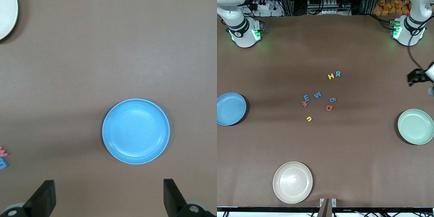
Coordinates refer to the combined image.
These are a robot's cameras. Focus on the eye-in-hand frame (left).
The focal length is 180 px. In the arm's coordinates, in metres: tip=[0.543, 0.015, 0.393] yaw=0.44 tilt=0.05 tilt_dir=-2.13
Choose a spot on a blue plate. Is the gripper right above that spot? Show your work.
Blue plate: at (135, 131)
Where the gripper would land: (122, 116)
Error right in the image ≈ 0.039 m
Error up in the image ≈ -0.049 m
Image right, in the arm's axes = (cos(yaw), sin(yaw)) = (cos(0.44), sin(0.44)) = (0.905, 0.426)
Image up, in the arm's axes = (-sin(yaw), cos(yaw)) = (-0.426, 0.905)
Move = error right × image right + error up × image up = 0.039 × (0.905, 0.426) + (-0.049) × (-0.426, 0.905) = (0.056, -0.028) m
New position = tip + move = (0.543, 0.015) + (0.056, -0.028) = (0.599, -0.013) m
Length of the move = √(0.056² + (-0.028)²) = 0.063 m
Lined up (within 0.02 m)? 0.063 ≥ 0.02, so no
